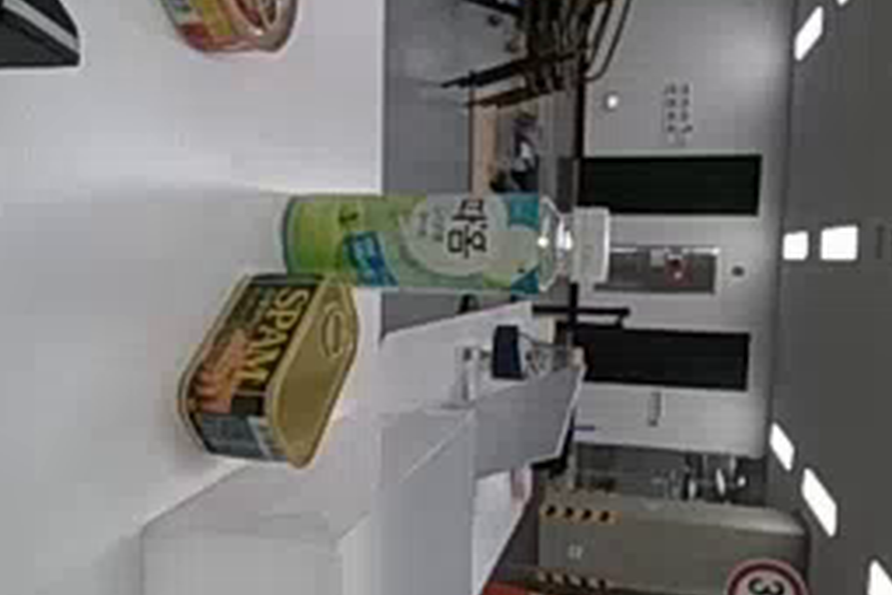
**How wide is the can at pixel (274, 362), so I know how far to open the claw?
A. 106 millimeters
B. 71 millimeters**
B

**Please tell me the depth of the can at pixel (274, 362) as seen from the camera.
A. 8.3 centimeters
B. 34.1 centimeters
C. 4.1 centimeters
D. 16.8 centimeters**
B

